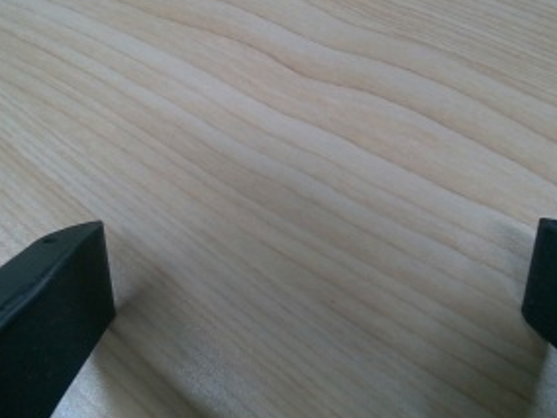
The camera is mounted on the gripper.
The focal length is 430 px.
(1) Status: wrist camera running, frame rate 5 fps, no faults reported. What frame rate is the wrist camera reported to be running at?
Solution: The reported frame rate is 5 fps.
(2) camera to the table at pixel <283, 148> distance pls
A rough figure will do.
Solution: 13cm
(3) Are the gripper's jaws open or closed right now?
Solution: The gripper is open, with a wide gap between its two jaws.
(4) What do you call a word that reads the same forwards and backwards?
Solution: A word that reads the same in both directions is called a palindrome.
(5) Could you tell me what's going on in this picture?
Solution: The view looks down at a pale surface with a wavy wood-grain pattern. Two dark gripper fingers come in from the left and right edges, and there is nothing between them.
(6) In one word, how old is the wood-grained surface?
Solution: Unknown
